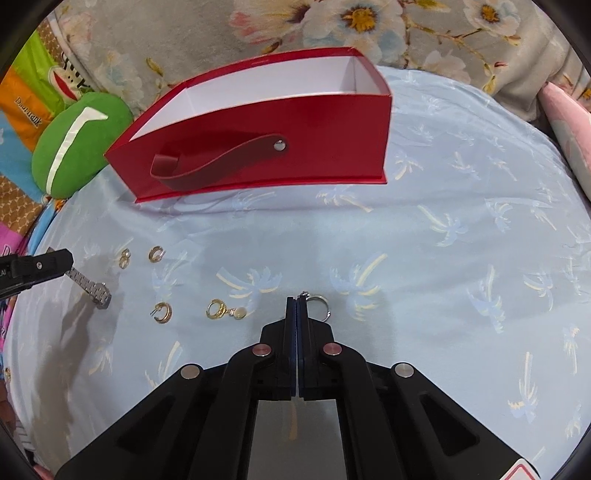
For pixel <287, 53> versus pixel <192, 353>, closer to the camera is pixel <192, 353>.
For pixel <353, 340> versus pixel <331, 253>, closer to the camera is pixel <353, 340>.
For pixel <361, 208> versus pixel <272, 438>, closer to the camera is pixel <272, 438>.
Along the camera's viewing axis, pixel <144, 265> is 19.1 cm out.
